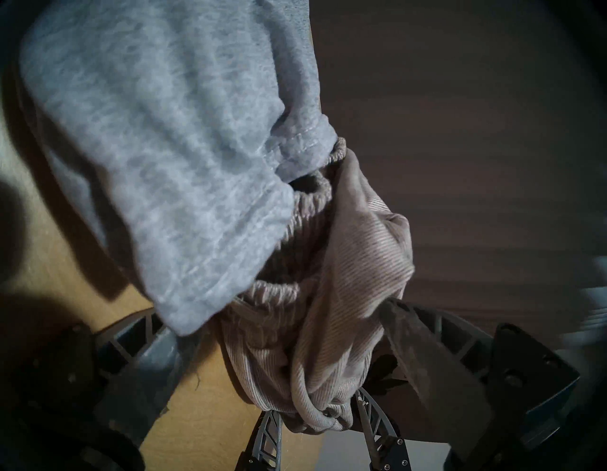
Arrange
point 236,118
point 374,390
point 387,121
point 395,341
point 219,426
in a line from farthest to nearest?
point 374,390
point 387,121
point 219,426
point 395,341
point 236,118

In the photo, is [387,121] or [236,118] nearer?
[236,118]

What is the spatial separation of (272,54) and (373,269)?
0.111 m

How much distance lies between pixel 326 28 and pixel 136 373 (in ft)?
2.879

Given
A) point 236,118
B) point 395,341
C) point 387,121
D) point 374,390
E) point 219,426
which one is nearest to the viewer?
point 236,118

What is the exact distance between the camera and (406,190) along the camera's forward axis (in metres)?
0.819

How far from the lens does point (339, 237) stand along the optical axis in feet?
0.305

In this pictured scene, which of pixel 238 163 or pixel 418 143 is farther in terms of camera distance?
pixel 418 143

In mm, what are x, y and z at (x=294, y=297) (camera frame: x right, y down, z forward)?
(-2, 26, 94)

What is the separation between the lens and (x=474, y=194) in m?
0.746

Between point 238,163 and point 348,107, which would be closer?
point 238,163

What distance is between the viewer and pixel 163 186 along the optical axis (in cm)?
4.3

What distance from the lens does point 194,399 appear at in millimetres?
111

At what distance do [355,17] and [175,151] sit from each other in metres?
0.837

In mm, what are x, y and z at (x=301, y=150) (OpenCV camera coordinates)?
(1, -38, 102)

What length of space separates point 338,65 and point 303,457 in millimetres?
976

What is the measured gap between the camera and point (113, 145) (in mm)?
35

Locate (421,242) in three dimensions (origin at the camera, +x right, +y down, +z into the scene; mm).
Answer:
(500, 33, 913)

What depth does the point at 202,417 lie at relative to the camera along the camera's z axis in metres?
0.116

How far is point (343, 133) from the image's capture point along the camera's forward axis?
2.572ft

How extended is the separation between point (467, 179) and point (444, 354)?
880mm

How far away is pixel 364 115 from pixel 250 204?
0.800 m

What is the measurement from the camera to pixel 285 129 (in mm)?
101
